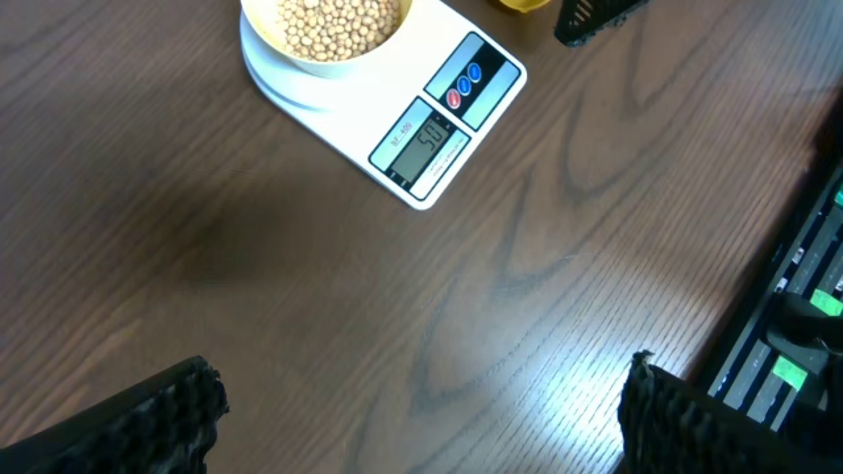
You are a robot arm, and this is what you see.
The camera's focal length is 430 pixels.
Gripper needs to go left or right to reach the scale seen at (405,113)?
The answer is left.

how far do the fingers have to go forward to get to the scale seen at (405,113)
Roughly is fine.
Roughly 28cm ahead of the tips.

